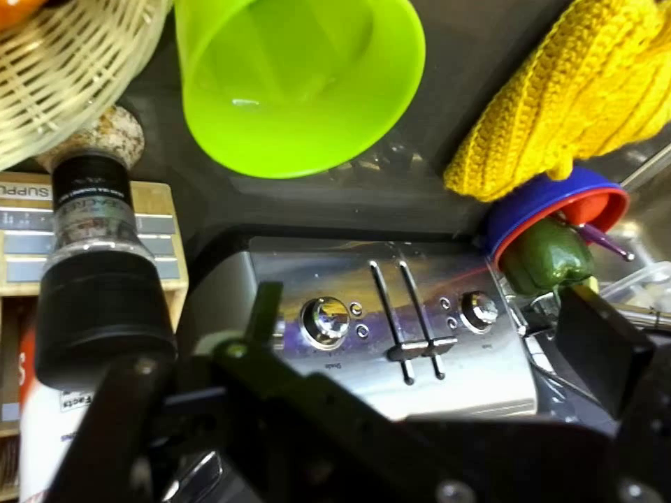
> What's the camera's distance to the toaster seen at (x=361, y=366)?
~37.9cm
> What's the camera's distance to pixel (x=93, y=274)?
~22.6cm
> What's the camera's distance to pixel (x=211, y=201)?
~37.9cm
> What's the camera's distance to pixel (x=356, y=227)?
~47.1cm
